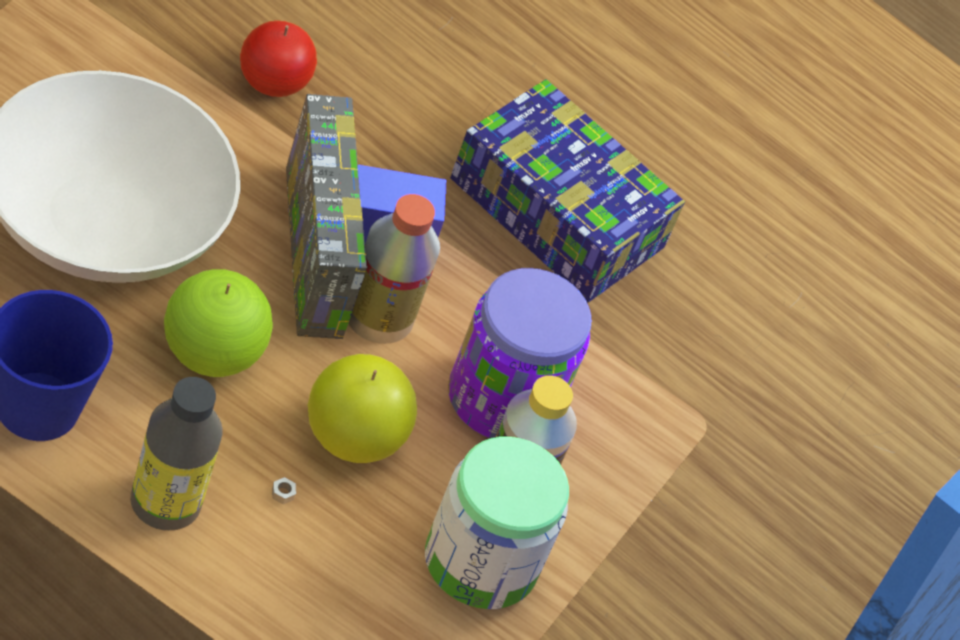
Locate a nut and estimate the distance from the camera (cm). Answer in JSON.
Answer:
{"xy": [284, 485], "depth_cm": 223.9}

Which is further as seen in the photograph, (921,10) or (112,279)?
(921,10)

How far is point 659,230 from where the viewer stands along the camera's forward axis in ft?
7.961

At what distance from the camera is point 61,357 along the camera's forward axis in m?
2.235

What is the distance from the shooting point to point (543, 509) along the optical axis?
2150 mm

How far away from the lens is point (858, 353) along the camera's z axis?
2.453 meters

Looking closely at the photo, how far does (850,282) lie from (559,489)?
0.442 meters

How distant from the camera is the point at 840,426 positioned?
94.58 inches

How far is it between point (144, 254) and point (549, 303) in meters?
0.322

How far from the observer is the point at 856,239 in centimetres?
252.8

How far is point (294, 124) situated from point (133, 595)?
75.9cm

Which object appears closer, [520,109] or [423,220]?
[423,220]

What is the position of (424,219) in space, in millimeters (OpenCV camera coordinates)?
(-41, -75, 2256)

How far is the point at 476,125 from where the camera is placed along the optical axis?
2.421 m

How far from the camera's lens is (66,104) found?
2.369 meters

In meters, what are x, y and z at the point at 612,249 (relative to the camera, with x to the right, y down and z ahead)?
(0.104, -0.055, 2.376)

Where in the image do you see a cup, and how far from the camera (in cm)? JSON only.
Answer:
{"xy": [49, 361], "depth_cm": 224.0}

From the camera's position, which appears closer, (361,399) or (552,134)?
(361,399)

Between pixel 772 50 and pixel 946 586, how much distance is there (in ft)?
3.057
